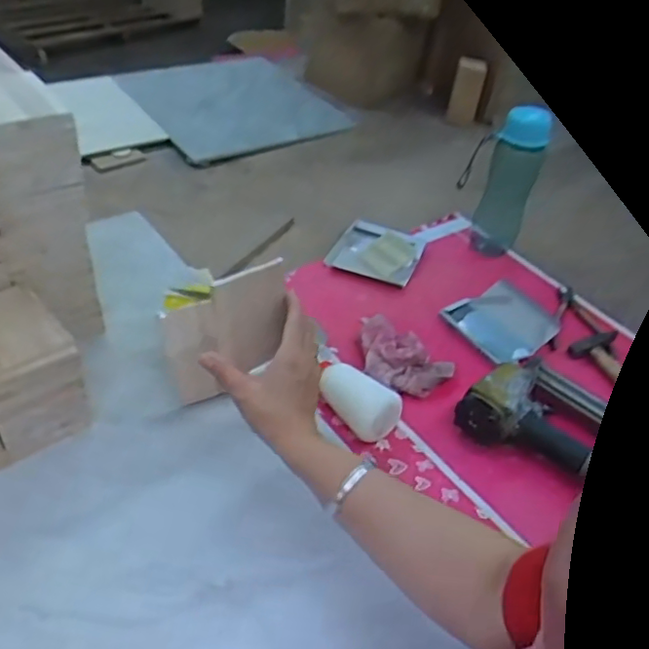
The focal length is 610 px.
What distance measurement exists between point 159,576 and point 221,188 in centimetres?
72.9

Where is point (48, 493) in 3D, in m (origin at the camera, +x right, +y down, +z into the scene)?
(-0.275, 0.168, 0.604)

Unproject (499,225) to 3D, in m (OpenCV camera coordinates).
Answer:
(0.302, -0.171, 1.046)

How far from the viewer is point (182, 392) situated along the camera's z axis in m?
0.709

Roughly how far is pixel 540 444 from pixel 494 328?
20.8cm

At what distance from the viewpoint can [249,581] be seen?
559 millimetres

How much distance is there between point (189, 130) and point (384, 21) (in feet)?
1.608

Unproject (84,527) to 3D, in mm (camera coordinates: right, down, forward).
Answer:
(-231, 196, 584)

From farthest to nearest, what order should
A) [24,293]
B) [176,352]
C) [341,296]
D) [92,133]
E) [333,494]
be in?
1. [92,133]
2. [341,296]
3. [176,352]
4. [24,293]
5. [333,494]

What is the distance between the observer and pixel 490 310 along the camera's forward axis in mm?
898

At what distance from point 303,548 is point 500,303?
493 millimetres

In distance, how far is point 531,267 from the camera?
1.010 metres

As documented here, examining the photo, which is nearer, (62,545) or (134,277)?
(62,545)

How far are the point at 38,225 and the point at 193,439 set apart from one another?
11.10 inches

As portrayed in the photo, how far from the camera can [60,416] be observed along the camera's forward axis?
24.66 inches

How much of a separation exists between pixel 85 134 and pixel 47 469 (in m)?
0.841

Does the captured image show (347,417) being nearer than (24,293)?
No

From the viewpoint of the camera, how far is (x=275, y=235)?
1.028 metres

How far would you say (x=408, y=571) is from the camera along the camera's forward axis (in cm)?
50.0

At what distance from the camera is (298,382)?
575mm

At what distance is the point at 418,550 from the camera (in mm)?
498

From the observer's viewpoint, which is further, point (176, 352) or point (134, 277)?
point (134, 277)

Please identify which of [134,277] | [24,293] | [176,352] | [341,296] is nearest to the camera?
[24,293]
